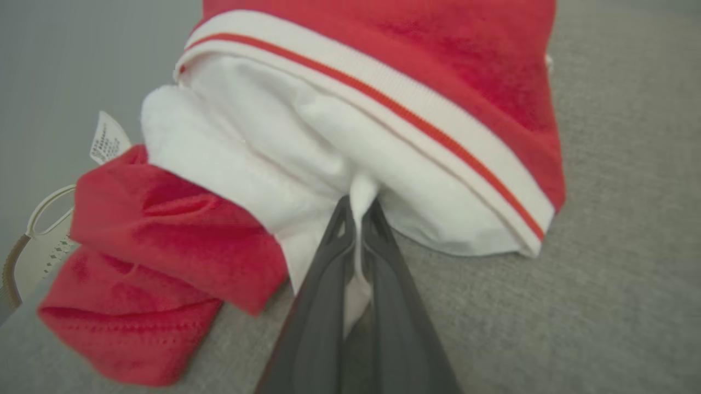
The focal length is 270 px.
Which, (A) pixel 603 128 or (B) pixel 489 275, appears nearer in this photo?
(B) pixel 489 275

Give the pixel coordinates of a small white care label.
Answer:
(108, 137)

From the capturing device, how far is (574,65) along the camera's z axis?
138mm

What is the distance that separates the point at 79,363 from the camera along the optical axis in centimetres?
9.2

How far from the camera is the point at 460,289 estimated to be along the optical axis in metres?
0.08

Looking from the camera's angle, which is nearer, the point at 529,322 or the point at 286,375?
the point at 286,375

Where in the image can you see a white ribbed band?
(438, 132)

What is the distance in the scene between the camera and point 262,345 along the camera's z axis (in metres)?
0.08

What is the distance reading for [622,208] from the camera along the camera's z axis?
0.09 metres

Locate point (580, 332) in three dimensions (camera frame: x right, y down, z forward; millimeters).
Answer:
(65, 40, 72)

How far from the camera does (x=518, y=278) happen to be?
8.3cm

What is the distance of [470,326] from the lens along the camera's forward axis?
78mm

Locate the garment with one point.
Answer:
[383,109]

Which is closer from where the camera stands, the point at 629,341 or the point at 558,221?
the point at 629,341

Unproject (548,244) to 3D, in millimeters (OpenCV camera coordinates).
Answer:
(66, 18, 87)

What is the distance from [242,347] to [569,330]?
9.8 centimetres

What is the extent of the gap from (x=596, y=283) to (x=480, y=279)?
0.03m

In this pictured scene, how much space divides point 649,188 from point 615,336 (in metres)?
0.06

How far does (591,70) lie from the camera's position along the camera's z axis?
133 mm

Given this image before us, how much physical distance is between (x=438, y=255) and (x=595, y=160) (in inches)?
2.95
